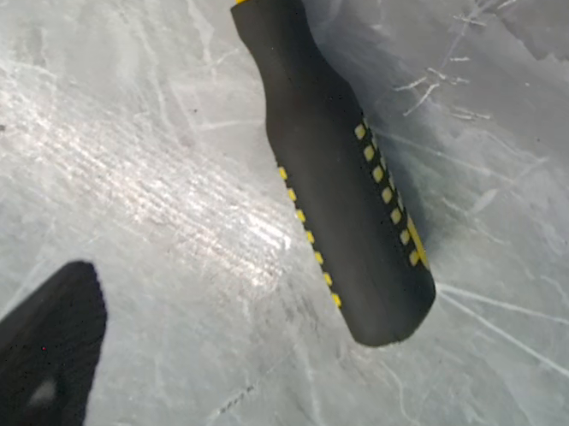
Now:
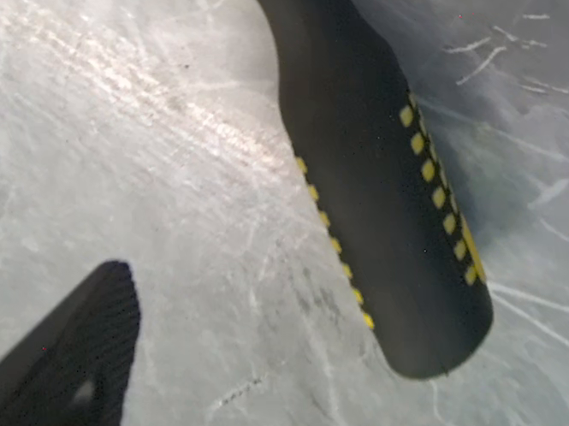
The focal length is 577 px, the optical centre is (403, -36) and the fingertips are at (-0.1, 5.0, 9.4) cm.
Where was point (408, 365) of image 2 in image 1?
[367, 333]
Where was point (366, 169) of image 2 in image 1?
[330, 170]
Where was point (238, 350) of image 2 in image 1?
[234, 359]
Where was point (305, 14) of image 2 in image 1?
[284, 58]
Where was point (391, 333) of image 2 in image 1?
[353, 310]
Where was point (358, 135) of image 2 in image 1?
[325, 146]
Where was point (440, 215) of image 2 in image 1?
[387, 209]
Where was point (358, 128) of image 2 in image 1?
[325, 142]
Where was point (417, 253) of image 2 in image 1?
[369, 234]
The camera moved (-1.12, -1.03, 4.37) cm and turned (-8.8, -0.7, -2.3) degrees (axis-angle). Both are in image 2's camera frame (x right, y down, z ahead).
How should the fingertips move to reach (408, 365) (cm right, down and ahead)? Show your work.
In image 1: (367, 333)
Lens distortion: small
Corrected for the turn = (367, 333) rotated by (8.8, 0.7, 2.3) degrees = (365, 217)
Parallax in y = 217 - 365 = -148 px
Pixels from centre = 217 - (-36) = 253 px
Depth = (focal length · move down - pixels from centre · move ahead) / parallax = (577 · (-1.03) - 253 · 4.37) / (-148) = (-594.31 - 1105.61) / (-148) = -1699.92 / (-148) = 11.5 cm
Right of the camera ≈ 0.1 cm
Down from the camera ≈ 7.5 cm
From the fingertips = (right, down, depth) - fingertips = (0.1, 7.5, 11.5) - (-0.1, 5.0, 9.4) = (0.2, 2.5, 2.1) cm
Between the fingers? no
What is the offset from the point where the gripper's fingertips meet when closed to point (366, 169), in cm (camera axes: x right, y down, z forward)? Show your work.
In image 1: (330, 170)
Lens distortion: small
Corrected for the turn = (330, 170) rotated by (8.8, 0.7, 2.3) degrees = (334, 72)
Parallax in y = 72 - 169 = -97 px
Pixels from centre = 72 - (-36) = 108 px
Depth = (focal length · move down - pixels from centre · move ahead) / parallax = (577 · (-1.03) - 108 · 4.37) / (-97) = (-594.31 - 471.96) / (-97) = -1066.27 / (-97) = 11.0 cm
Right of the camera ≈ -0.7 cm
Down from the camera ≈ 3.7 cm
From the fingertips = (right, down, depth) - fingertips = (-0.7, 3.7, 11.0) - (-0.1, 5.0, 9.4) = (-0.6, -1.3, 1.6) cm
Between the fingers? no
